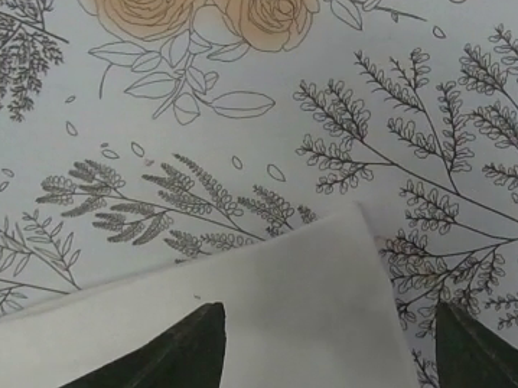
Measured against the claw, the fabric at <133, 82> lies left.
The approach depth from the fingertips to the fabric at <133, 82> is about 75 millimeters.
